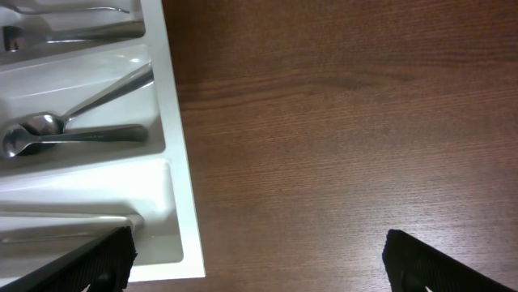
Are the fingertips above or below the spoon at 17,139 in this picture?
Below
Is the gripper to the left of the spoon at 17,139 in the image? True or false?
False
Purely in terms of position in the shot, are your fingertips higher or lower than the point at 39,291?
Higher
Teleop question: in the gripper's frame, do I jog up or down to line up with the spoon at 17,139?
Down
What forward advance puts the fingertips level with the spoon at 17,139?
200 millimetres
